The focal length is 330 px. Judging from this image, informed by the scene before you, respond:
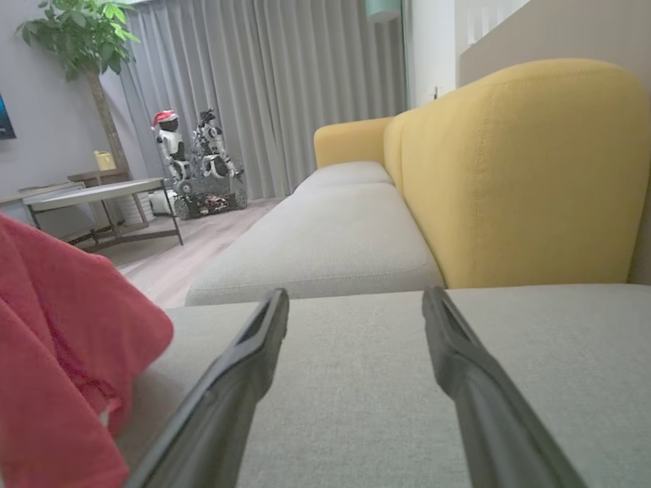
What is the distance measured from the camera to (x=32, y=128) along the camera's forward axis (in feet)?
8.95

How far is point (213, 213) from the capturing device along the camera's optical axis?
3422mm

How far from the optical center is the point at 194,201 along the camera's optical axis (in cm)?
337.5

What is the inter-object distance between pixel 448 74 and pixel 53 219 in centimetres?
274.3

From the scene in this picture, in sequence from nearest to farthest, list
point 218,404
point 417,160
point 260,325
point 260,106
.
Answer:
point 218,404 < point 260,325 < point 417,160 < point 260,106

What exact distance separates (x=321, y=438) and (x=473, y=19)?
1.93m

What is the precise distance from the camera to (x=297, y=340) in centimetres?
38.3

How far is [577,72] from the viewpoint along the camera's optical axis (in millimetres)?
485

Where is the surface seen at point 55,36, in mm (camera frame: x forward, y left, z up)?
(2872, 2185, 1682)

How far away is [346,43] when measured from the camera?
348.4cm

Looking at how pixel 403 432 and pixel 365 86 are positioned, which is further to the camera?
pixel 365 86

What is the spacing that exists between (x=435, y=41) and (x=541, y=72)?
6.151ft

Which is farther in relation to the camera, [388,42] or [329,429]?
[388,42]

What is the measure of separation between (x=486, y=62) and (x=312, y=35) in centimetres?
271.6

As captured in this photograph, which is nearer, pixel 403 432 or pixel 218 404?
pixel 218 404

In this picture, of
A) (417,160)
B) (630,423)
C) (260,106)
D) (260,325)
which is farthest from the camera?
(260,106)

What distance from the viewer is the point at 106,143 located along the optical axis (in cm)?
347.4

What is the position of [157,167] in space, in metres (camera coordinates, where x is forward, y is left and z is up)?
(4.019, 1.911, 0.864)

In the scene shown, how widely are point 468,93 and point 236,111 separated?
3585 mm

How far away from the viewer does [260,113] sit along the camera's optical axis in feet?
12.36

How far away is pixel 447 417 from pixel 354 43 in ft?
12.75

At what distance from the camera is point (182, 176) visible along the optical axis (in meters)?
3.66

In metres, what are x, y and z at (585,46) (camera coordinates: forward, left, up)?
(0.682, -0.552, 0.423)
